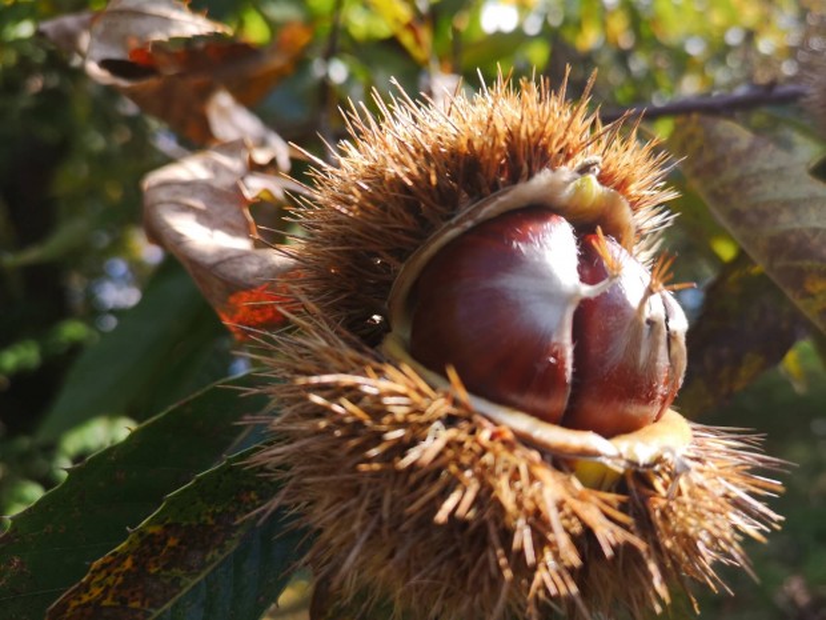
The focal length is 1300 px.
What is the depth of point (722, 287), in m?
0.258
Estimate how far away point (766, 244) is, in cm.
22.1
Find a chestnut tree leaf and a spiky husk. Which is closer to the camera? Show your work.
Chestnut tree leaf: at (217, 232), depth ≈ 21.3 cm
Spiky husk: at (448, 182), depth ≈ 18.7 cm
Comparison: 18.7 < 21.3
Answer: spiky husk
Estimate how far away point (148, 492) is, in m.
0.209
